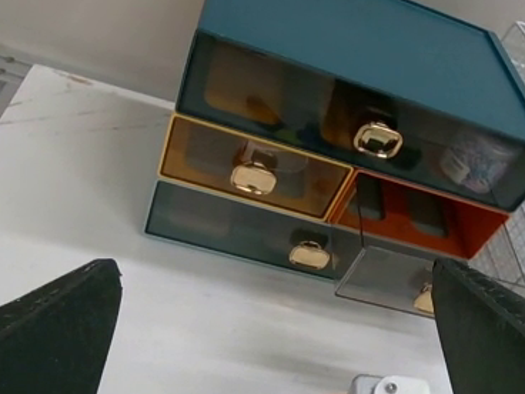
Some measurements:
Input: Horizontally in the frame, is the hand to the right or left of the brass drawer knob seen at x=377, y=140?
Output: Left.
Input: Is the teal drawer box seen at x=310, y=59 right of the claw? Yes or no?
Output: Yes.
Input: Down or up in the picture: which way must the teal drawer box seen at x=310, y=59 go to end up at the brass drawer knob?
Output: Down.
